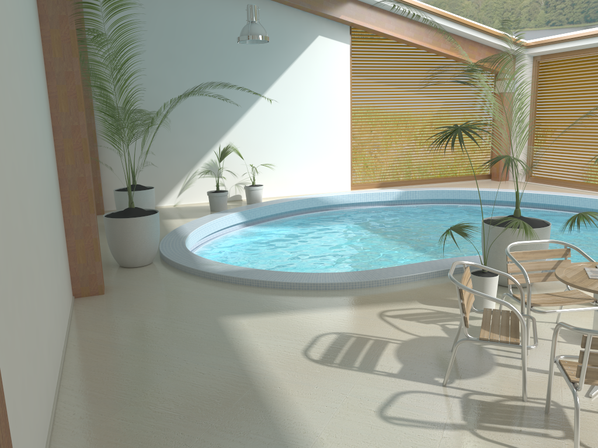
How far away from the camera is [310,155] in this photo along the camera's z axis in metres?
11.6

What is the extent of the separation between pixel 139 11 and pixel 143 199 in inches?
154

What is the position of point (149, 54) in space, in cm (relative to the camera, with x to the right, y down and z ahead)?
(-289, -329, 1003)

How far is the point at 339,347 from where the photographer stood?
402cm

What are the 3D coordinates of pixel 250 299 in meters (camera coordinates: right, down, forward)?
(-0.48, 0.75, 5.13)

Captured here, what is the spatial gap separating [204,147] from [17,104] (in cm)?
769

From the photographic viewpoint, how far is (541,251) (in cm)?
413

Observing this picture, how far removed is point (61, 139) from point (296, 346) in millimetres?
3024

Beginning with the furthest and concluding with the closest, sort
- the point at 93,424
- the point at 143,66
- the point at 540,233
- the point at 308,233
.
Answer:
the point at 143,66 > the point at 308,233 > the point at 540,233 > the point at 93,424

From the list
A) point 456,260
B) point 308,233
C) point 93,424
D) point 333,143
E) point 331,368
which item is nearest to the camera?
point 93,424

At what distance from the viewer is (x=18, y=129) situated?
9.97ft

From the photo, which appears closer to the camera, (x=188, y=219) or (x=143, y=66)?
(x=188, y=219)

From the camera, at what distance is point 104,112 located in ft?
19.0

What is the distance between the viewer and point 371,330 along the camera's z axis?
14.2 feet

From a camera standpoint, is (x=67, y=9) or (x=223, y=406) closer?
(x=223, y=406)

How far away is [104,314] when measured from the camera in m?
4.85

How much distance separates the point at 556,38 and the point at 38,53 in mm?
10746

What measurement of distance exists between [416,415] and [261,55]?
910cm

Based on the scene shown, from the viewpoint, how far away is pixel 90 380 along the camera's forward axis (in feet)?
11.9

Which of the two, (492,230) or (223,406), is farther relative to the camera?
(492,230)

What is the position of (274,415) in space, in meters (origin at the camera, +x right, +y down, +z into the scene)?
(-0.15, 1.16, 3.13)

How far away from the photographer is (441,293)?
5.17m

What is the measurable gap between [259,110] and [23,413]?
923cm
